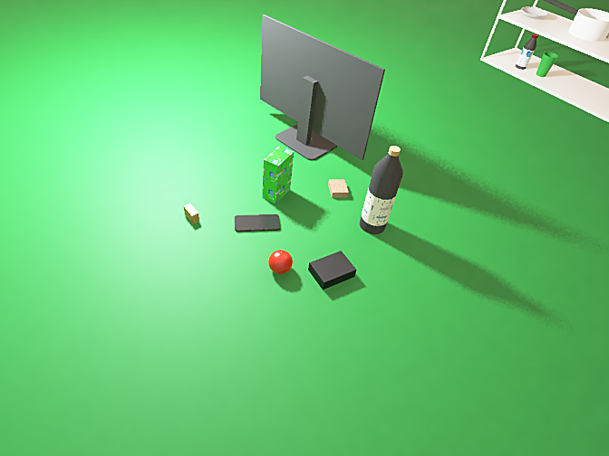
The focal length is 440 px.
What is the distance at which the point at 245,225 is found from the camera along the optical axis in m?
1.419

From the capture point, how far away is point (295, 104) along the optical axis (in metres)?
1.735

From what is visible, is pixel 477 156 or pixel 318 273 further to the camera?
pixel 477 156

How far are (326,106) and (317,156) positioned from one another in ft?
0.658

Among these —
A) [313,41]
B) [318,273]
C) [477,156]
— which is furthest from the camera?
[477,156]

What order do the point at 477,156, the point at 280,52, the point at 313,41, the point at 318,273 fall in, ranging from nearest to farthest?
the point at 318,273, the point at 313,41, the point at 280,52, the point at 477,156

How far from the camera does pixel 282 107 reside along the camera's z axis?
5.902ft

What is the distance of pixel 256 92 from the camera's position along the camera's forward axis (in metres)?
2.057

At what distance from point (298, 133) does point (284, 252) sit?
66.9 cm

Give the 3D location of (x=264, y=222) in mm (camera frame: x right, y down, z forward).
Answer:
(-134, -20, 1439)

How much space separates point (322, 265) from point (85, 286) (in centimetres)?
67.9

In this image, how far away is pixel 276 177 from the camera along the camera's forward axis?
1438 millimetres

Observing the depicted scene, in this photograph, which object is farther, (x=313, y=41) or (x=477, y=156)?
(x=477, y=156)

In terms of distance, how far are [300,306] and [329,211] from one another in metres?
0.415

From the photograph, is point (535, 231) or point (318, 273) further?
point (535, 231)

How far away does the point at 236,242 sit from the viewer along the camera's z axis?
1375 millimetres

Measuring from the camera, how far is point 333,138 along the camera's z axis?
1.678m

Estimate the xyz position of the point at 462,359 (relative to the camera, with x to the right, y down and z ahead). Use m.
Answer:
(0.411, 0.344, 1.166)

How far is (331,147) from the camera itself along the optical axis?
5.821 ft

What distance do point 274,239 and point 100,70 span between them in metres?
1.391

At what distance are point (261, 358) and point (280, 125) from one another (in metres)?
1.095

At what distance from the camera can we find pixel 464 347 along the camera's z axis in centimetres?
119.2

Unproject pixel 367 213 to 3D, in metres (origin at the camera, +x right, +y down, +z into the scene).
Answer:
(0.201, -0.048, 1.416)
